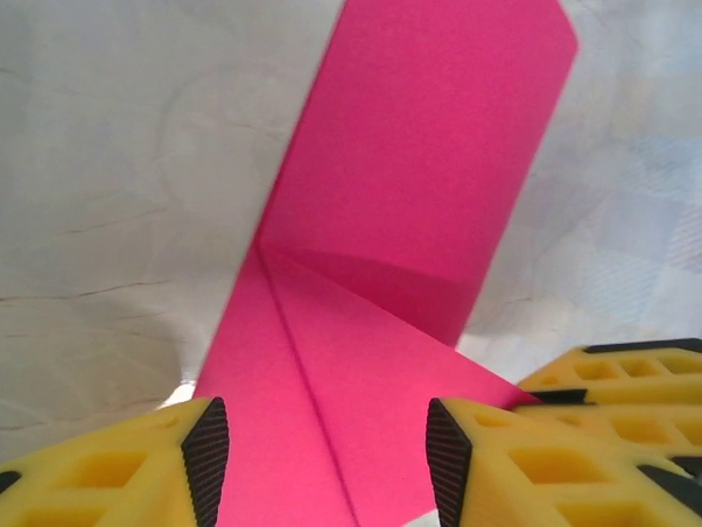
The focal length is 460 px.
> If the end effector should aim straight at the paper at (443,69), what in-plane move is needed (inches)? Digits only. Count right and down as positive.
+1.3, -2.4
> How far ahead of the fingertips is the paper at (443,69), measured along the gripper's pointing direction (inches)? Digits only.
2.5
